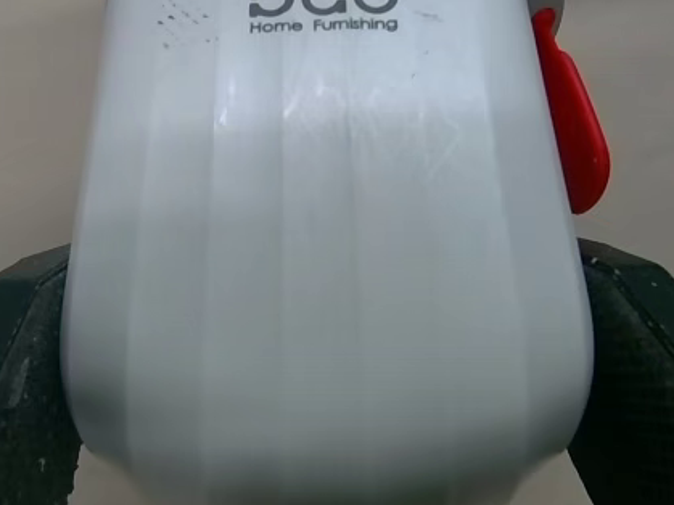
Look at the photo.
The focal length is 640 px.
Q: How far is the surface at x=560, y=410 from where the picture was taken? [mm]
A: It's roughly 67 mm from the lens.
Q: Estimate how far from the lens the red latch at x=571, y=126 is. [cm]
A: 9.0 cm from the camera.
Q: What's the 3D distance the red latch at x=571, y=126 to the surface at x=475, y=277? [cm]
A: Looks like 3.6 cm.
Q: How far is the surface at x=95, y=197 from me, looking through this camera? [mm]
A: Approximately 71 mm.
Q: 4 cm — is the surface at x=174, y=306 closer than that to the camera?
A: no
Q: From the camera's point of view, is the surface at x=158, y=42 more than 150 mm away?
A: no
